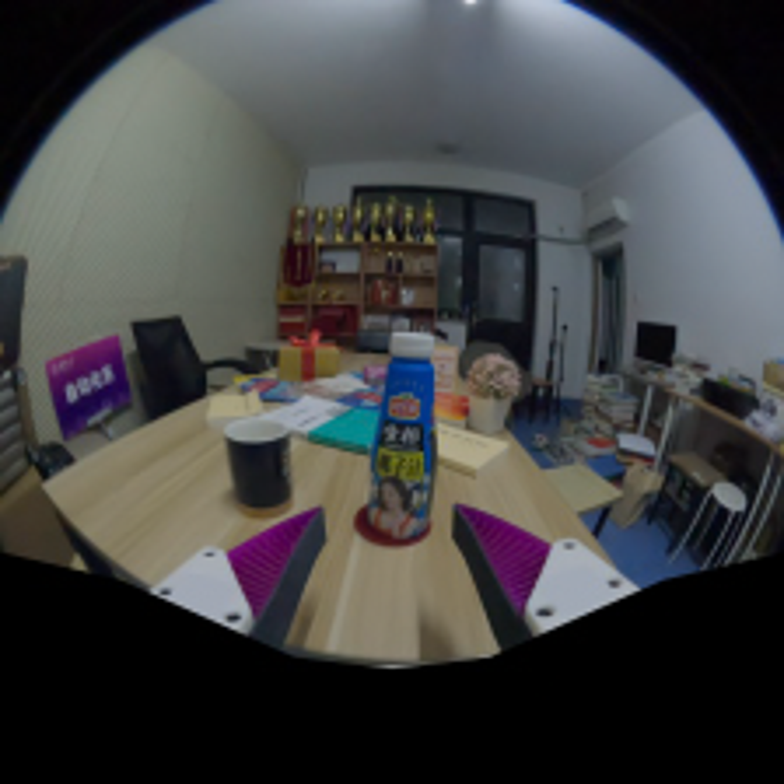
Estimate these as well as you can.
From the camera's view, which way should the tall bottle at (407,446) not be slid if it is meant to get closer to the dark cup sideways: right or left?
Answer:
right
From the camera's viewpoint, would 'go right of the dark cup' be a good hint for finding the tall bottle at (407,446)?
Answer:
yes
